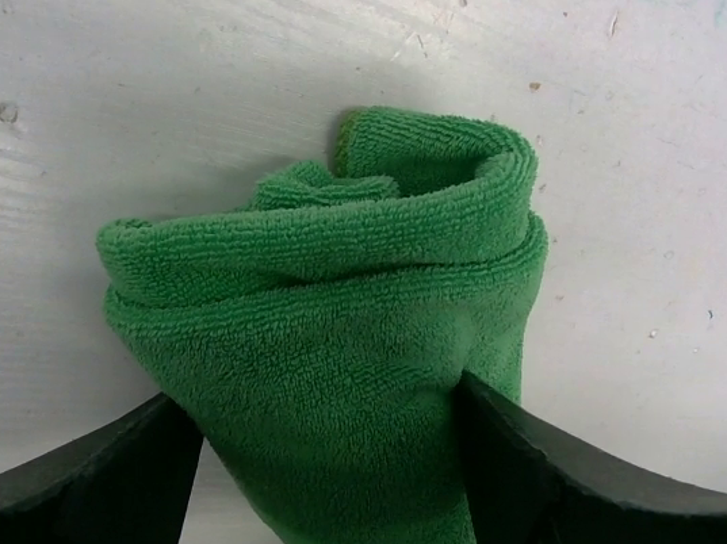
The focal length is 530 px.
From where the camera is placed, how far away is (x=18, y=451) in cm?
14.4

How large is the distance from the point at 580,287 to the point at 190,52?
14.8 cm

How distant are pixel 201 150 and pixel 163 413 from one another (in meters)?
0.063

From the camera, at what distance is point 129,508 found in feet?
0.308

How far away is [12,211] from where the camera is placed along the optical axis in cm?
12.1

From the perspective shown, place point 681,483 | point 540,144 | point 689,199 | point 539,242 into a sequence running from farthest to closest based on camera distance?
1. point 689,199
2. point 540,144
3. point 539,242
4. point 681,483

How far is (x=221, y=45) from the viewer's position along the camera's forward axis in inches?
4.85

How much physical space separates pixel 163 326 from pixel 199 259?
1.6 centimetres

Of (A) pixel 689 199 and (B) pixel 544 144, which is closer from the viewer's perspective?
(B) pixel 544 144

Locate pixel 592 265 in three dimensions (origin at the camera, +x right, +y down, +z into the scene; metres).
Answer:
(0.082, -0.002, 0.189)

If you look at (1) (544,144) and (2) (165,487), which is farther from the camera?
(1) (544,144)

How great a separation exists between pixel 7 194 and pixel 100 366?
0.164 feet

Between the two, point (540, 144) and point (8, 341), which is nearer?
point (8, 341)

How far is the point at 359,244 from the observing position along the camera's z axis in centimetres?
9.7

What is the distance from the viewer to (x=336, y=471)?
0.121m

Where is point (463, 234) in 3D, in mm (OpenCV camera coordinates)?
(19, -7, 102)

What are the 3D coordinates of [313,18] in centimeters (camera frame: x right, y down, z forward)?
(-1.2, -6.0, 12.8)

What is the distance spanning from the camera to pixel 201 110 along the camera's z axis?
5.00 inches

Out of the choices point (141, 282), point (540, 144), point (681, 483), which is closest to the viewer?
point (681, 483)

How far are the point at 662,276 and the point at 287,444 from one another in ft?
0.538

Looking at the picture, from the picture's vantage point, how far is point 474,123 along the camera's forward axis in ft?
0.411

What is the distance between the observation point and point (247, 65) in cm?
12.7

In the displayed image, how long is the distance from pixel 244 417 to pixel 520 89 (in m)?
0.117
